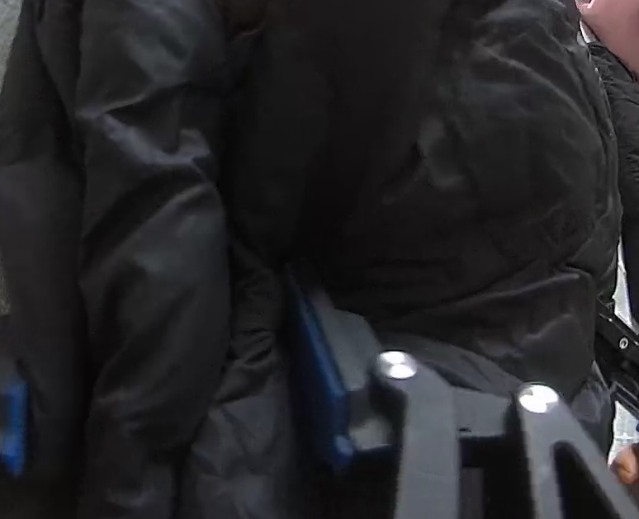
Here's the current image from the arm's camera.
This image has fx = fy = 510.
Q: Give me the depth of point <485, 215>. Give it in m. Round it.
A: 0.12
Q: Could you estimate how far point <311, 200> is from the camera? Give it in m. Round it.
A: 0.11
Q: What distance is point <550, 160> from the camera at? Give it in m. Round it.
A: 0.12
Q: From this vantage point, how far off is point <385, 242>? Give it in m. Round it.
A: 0.12
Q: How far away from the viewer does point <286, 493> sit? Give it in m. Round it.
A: 0.09
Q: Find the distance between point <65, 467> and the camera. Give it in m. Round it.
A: 0.09
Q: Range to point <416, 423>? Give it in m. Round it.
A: 0.08
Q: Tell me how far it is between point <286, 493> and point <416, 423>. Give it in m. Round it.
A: 0.03
